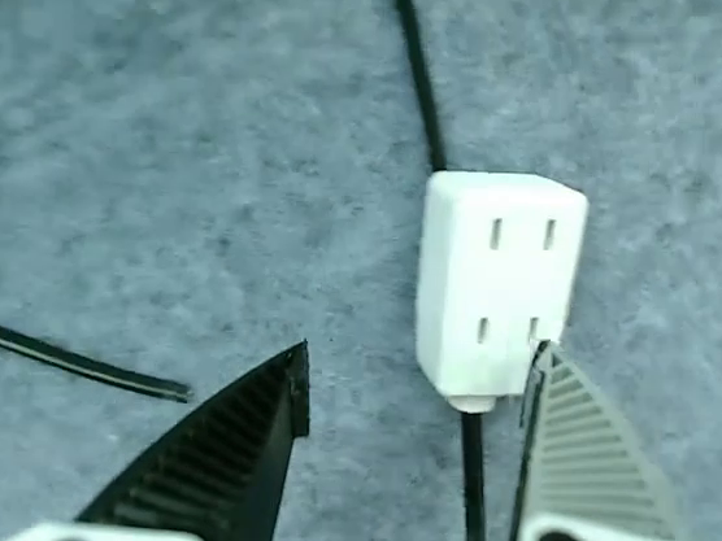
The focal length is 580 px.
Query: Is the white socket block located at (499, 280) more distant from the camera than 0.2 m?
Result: No.
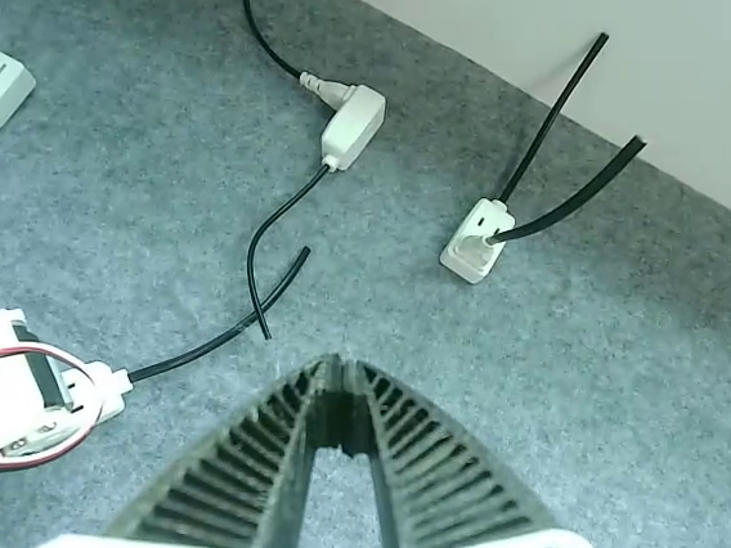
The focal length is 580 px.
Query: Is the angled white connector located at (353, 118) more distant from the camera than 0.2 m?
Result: Yes.
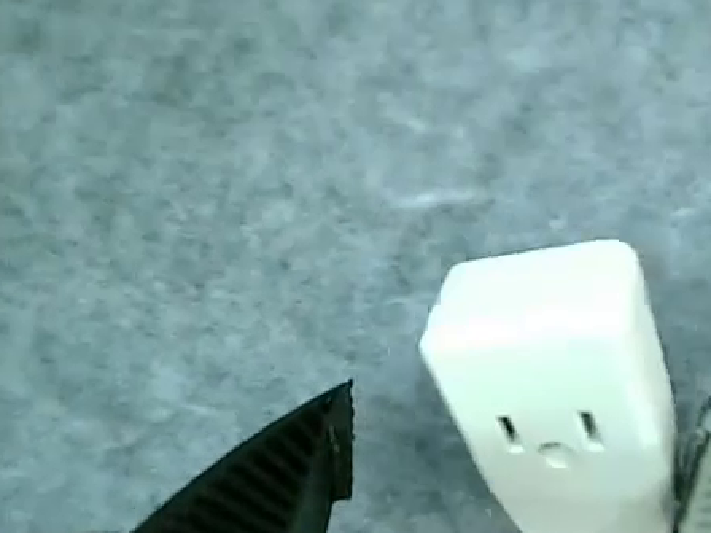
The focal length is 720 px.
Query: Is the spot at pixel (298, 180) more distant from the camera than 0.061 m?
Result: Yes.
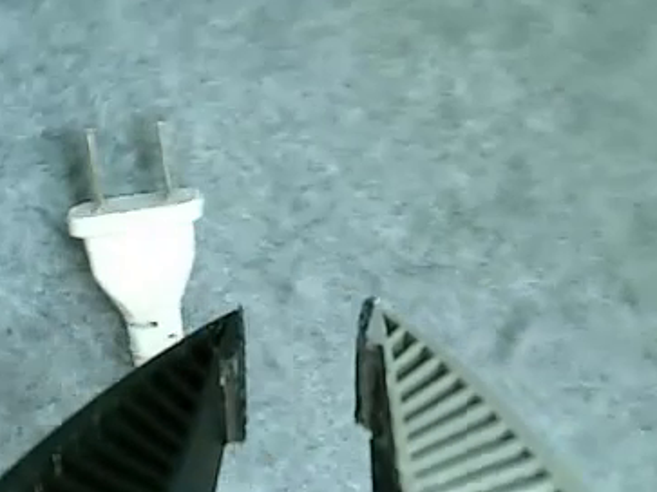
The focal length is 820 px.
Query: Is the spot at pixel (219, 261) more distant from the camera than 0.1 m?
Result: Yes.
